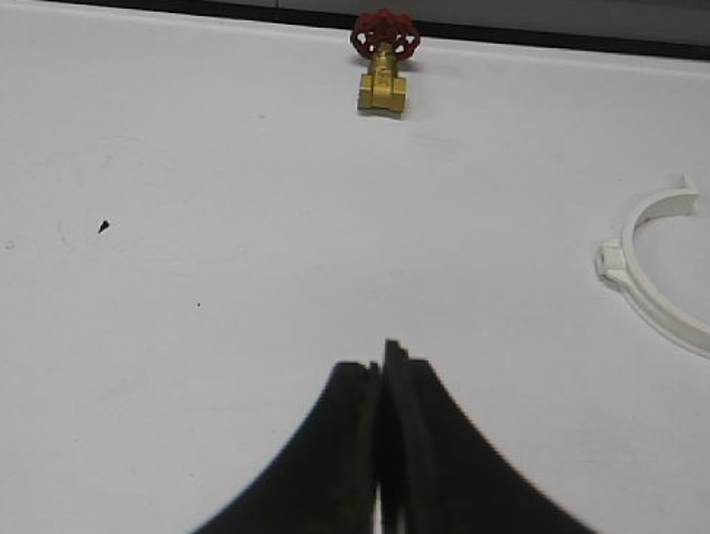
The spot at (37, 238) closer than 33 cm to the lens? no
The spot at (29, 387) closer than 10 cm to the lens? no
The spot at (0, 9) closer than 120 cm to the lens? yes
